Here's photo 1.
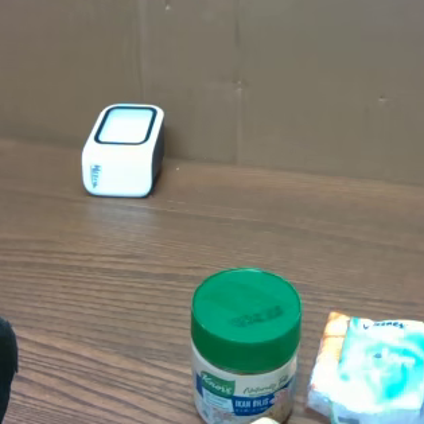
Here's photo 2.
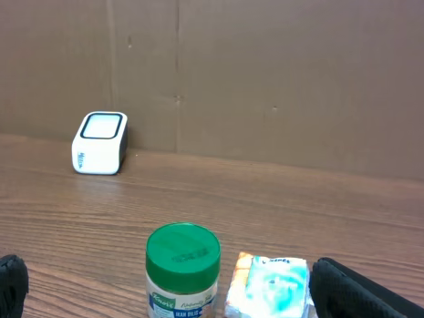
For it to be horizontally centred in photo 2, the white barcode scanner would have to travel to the right.
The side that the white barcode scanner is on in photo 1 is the left.
